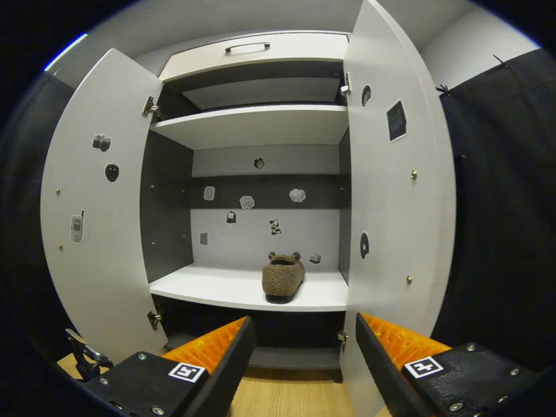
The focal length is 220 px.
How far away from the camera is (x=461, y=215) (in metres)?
0.71

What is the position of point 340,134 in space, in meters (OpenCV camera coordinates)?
(0.180, -0.252, 0.585)

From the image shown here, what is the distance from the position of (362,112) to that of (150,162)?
0.52m

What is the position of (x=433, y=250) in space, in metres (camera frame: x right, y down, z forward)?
(0.111, 0.034, 0.121)

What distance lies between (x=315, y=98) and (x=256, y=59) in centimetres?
29.5

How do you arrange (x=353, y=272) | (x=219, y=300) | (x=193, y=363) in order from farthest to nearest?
(x=219, y=300) → (x=353, y=272) → (x=193, y=363)

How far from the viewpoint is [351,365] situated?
28.3 centimetres

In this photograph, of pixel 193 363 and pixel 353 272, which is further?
pixel 353 272

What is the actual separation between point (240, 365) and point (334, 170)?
687mm

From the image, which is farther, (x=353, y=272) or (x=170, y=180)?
(x=170, y=180)

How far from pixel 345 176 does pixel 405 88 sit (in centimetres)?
45.2

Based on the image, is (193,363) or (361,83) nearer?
(193,363)

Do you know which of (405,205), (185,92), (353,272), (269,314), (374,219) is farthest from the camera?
(269,314)

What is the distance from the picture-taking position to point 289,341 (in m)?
0.50

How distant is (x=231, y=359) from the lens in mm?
87

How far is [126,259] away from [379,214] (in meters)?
0.50

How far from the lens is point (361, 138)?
304mm

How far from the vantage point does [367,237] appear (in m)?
0.28

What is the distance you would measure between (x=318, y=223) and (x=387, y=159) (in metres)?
0.50

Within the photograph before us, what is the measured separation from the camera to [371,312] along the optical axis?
9.13 inches

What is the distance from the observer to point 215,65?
1.349 ft

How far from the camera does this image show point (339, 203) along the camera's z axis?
0.69m

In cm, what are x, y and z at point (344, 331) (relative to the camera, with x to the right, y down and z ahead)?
(13.6, 29.8, 36.8)
